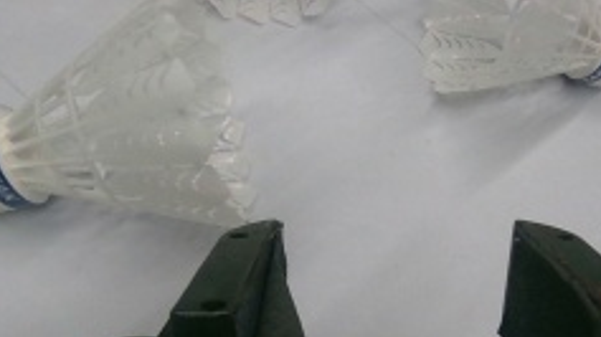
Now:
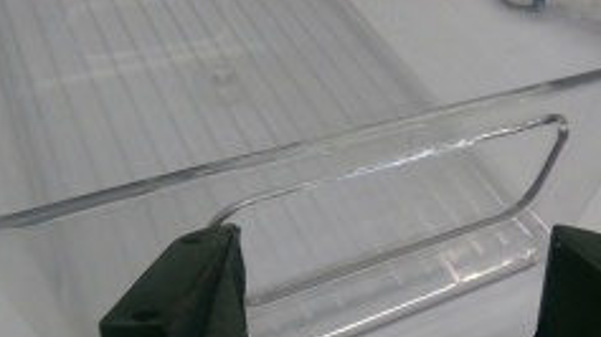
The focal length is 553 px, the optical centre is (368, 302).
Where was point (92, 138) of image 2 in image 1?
out of view
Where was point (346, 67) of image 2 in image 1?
out of view
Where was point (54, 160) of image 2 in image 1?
out of view
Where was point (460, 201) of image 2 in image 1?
out of view
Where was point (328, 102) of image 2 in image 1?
out of view
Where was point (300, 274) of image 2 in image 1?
out of view
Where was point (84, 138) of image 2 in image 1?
out of view
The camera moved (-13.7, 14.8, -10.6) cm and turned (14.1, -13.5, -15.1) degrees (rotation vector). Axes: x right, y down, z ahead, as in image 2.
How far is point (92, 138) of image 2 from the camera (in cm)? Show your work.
Same point in image 1: out of view, so can't triangulate
Estimated depth: about 19.9 cm
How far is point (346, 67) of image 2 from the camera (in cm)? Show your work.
Same point in image 1: out of view, so can't triangulate
Estimated depth: about 24.0 cm
